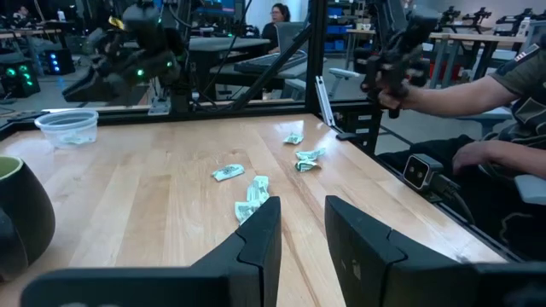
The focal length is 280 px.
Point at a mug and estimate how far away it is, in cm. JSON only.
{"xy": [27, 216], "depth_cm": 25.7}
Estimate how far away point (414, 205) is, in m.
0.402
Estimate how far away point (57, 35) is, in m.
4.405
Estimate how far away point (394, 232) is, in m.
0.073
